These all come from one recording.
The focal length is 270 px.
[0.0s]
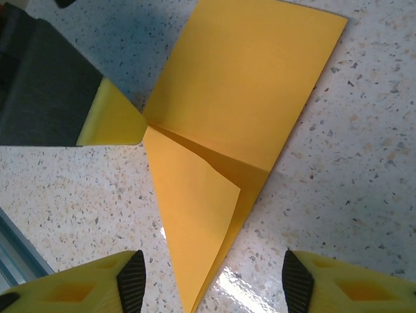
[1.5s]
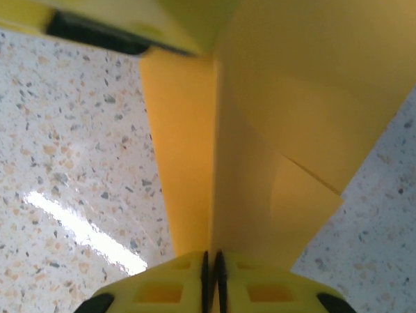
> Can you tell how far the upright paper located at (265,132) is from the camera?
Roughly 11.1 centimeters
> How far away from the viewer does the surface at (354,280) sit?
Roughly 10.8 centimeters
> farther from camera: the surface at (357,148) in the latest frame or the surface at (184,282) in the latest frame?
The surface at (357,148) in the latest frame
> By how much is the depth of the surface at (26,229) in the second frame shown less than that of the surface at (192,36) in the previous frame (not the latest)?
8.5 centimeters
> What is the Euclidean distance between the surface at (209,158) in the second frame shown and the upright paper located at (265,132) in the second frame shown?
Roughly 2.5 centimeters
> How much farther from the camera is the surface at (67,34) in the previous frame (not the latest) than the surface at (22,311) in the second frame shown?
16.6 centimeters
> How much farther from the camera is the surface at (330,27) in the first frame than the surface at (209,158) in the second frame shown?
4.4 centimeters
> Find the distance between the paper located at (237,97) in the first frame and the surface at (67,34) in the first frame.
Roughly 20.9 centimeters
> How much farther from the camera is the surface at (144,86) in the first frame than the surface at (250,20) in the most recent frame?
10.3 centimeters
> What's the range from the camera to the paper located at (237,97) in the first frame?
Roughly 17.4 centimeters
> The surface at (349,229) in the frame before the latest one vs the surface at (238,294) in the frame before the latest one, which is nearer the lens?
The surface at (349,229) in the frame before the latest one
